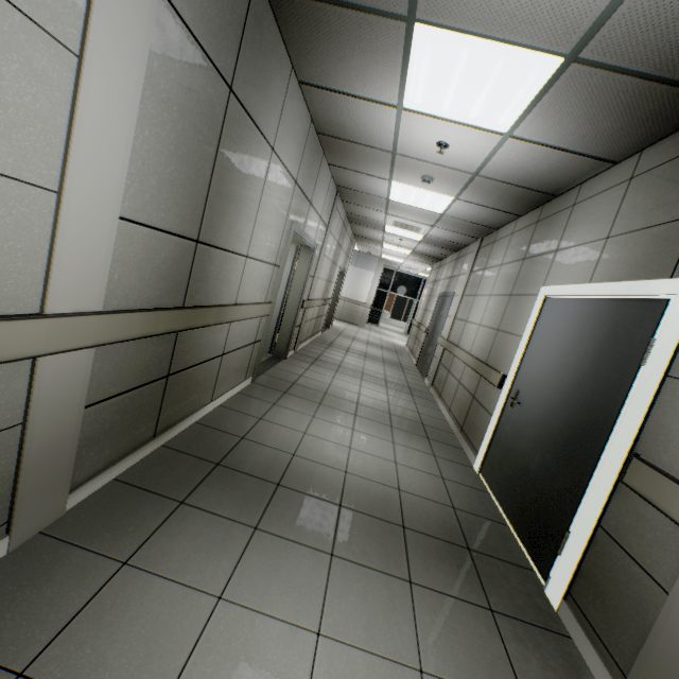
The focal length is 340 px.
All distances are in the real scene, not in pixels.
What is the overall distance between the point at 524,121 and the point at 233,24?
2281 millimetres

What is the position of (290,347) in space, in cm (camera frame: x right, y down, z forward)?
(-96, 15, 659)

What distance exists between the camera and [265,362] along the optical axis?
568cm

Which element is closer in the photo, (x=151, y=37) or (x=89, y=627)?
(x=89, y=627)

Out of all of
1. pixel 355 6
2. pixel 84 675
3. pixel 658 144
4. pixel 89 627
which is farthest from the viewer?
pixel 658 144

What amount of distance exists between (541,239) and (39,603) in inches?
201

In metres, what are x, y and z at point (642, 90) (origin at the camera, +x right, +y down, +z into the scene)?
(1.91, -1.57, 2.14)

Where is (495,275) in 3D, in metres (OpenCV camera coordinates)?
(2.46, -1.01, 5.35)

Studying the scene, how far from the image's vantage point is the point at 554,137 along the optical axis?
2881 mm

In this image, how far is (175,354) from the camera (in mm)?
2527

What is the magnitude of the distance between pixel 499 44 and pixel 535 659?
3.56 m

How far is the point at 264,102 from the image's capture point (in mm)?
2707

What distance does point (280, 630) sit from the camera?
157 centimetres

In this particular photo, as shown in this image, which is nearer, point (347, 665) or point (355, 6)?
point (347, 665)

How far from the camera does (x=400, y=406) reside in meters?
5.51

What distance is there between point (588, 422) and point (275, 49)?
3625 mm

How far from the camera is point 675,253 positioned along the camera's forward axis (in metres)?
2.13

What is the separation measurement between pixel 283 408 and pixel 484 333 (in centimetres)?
314

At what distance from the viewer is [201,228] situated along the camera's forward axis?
2.36m

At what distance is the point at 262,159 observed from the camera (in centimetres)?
297

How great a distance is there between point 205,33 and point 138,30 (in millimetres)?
575

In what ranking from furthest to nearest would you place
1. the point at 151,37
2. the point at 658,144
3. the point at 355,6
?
the point at 658,144
the point at 355,6
the point at 151,37

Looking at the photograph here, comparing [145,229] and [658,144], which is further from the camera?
[658,144]
